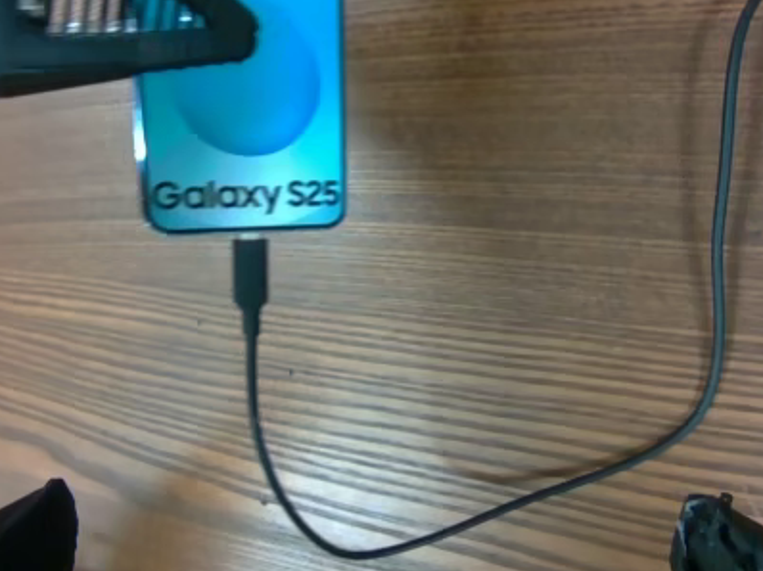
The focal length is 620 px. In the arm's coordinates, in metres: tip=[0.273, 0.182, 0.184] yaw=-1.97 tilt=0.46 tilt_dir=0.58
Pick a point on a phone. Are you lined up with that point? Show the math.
Phone: pixel (238, 121)
Where the gripper would land: (549, 301)
Offset right in the image: about -0.090 m
Offset up in the image: about 0.072 m
Image right, in the arm's axes = (cos(yaw), sin(yaw)) = (cos(-1.97), sin(-1.97)) = (-0.389, -0.921)
Image up, in the arm's axes = (-sin(yaw), cos(yaw)) = (0.921, -0.389)
Move = offset right * image right + offset up * image up = -0.090 * (-0.389, -0.921) + 0.072 * (0.921, -0.389) = (0.101, 0.055) m
Target = tip + move = (0.273, 0.182) + (0.101, 0.055) = (0.374, 0.237) m
Distance to move = sqrt(0.101^2 + 0.055^2) = 0.115 m
Lined up (within 0.02 m)? 0.115 >= 0.02, so no
